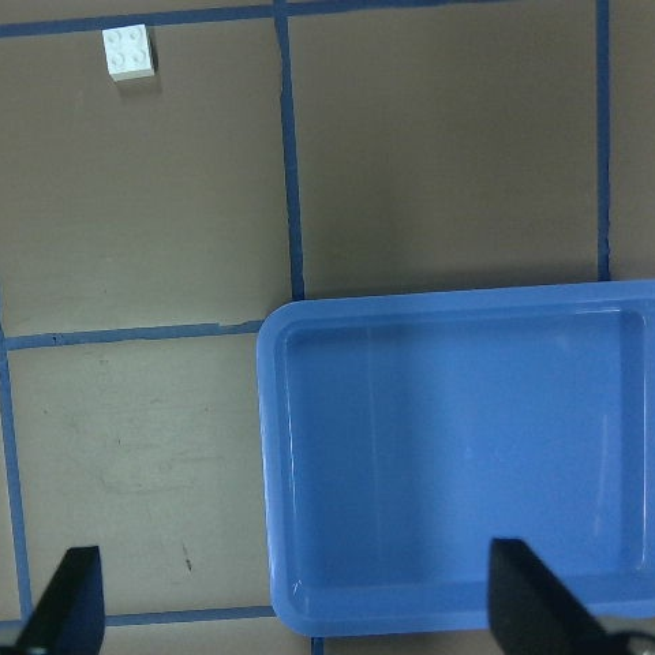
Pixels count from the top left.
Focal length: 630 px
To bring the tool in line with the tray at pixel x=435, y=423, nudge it right.
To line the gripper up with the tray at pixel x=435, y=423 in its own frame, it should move 5.5 in to the right and 2.2 in down.
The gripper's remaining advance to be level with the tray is 13.5 in.
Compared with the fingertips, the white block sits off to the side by 3.9 in to the left.
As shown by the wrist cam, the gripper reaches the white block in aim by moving up.
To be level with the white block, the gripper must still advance 13.0 in.
